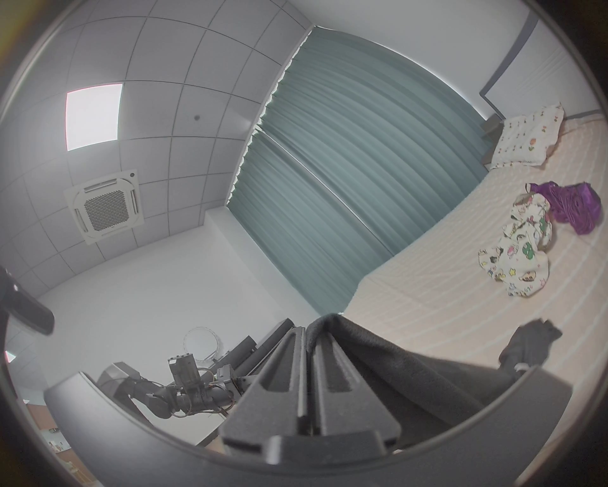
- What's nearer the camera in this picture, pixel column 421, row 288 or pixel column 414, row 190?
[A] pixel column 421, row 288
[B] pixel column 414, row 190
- A
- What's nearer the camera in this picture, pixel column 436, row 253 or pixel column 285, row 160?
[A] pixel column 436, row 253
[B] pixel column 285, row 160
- A
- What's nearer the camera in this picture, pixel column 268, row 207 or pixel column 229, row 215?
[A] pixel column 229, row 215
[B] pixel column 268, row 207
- B
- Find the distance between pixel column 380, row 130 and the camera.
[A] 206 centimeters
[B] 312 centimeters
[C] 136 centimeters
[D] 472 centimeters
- C
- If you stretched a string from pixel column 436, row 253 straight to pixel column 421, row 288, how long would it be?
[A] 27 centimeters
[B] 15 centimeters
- A
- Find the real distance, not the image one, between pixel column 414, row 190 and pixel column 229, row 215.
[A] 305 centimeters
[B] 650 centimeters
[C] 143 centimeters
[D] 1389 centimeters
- A
